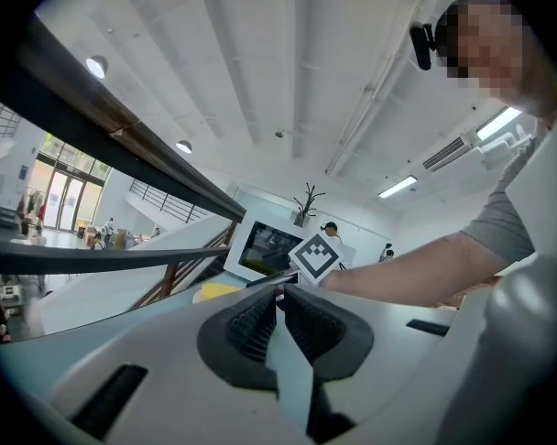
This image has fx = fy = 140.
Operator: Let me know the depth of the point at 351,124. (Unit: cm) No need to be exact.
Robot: 218 cm.
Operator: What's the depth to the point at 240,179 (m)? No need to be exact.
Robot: 4.44 m.
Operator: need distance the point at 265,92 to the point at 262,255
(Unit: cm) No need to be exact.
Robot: 356 cm.
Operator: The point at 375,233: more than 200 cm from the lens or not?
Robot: Yes.
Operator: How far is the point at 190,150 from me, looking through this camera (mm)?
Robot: 3311 mm.
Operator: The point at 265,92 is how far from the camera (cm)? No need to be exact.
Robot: 237 cm.
